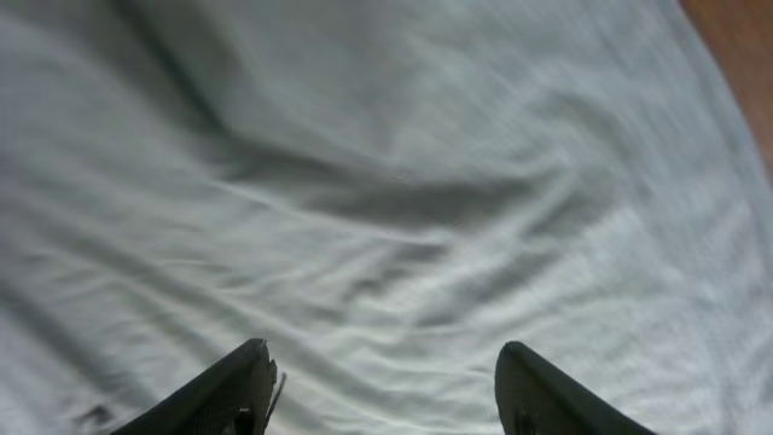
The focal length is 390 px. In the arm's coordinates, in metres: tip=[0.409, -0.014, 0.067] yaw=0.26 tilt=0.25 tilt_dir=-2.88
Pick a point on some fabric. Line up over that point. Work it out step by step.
Fabric: at (460, 180)
Where the gripper would land: (428, 227)
Error right in the image ≈ 0.012 m
Error up in the image ≈ 0.022 m
Image right, in the arm's axes = (cos(yaw), sin(yaw)) = (cos(0.26), sin(0.26)) = (0.966, 0.257)
Image up, in the arm's axes = (-sin(yaw), cos(yaw)) = (-0.257, 0.966)
Move = error right × image right + error up × image up = 0.012 × (0.966, 0.257) + 0.022 × (-0.257, 0.966) = (0.006, 0.024) m
New position = tip + move = (0.409, -0.014) + (0.006, 0.024) = (0.415, 0.010) m
Distance to move = √(0.006² + 0.024²) = 0.025 m
Lined up before moving (within 0.02 m)? 0.025 ≥ 0.02, so no
